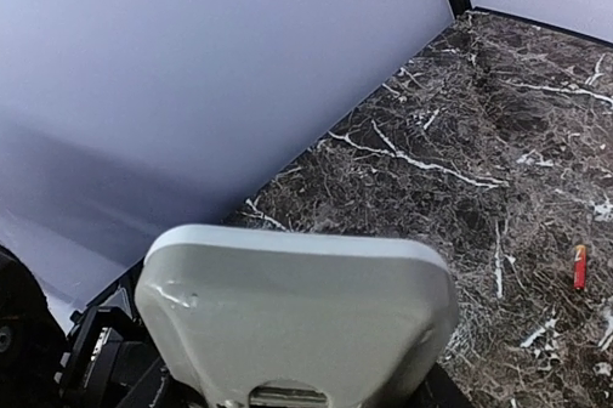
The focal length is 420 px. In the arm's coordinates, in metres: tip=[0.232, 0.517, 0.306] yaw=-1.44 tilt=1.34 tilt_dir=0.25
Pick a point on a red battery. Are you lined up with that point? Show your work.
Red battery: at (578, 284)
Going straight down, the gripper lands: below the picture
Error right in the picture: about 0.145 m
Error up in the picture: about 0.109 m
Picture right, in the arm's axes = (cos(yaw), sin(yaw)) = (cos(-1.44), sin(-1.44)) = (0.130, -0.991)
Picture up, in the arm's axes = (-sin(yaw), cos(yaw)) = (0.991, 0.130)
Move = error right * picture right + error up * picture up = 0.145 * (0.130, -0.991) + 0.109 * (0.991, 0.130) = (0.127, -0.130) m
Goal = tip + move = (0.232, 0.517) + (0.127, -0.130) = (0.359, 0.387) m
Length of the move = sqrt(0.127^2 + (-0.130)^2) = 0.182 m
Lined up (within 0.02 m)? 0.182 >= 0.02, so no
